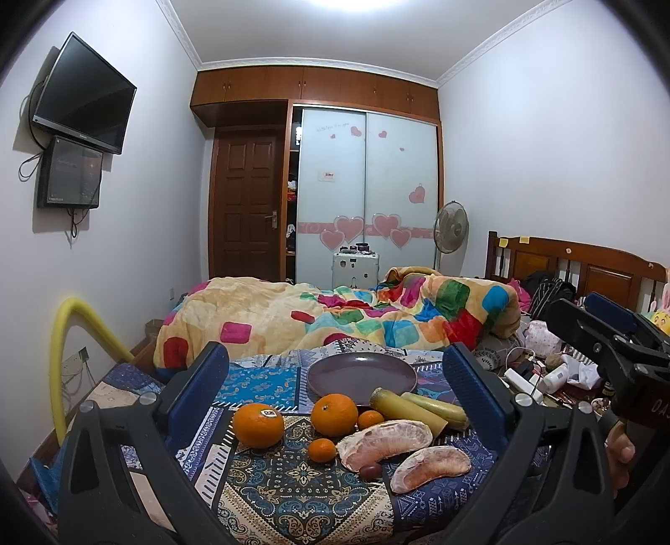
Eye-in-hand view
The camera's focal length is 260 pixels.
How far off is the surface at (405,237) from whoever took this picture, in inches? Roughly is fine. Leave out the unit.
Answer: 94
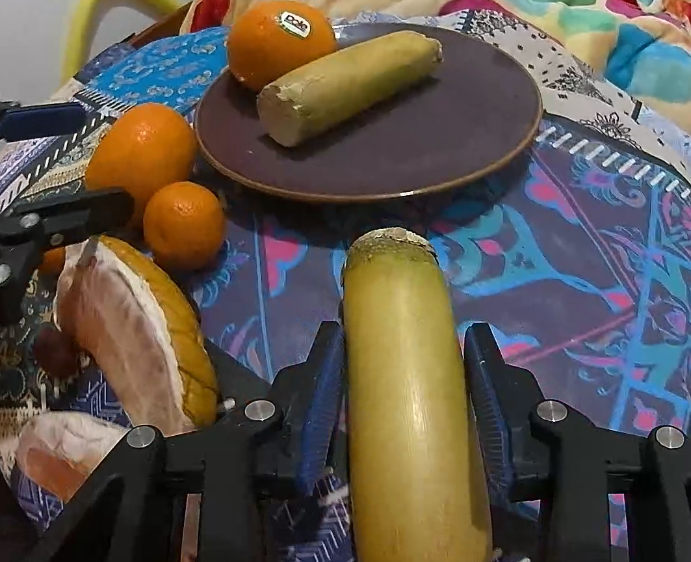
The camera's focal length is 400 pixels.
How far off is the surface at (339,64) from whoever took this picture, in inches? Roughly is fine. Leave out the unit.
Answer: 7
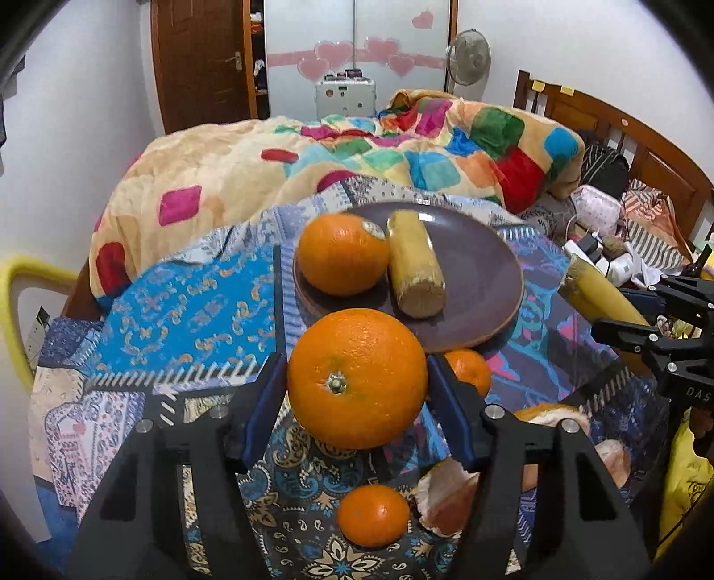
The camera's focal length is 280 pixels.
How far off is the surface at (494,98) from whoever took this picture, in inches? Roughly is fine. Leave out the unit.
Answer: 53
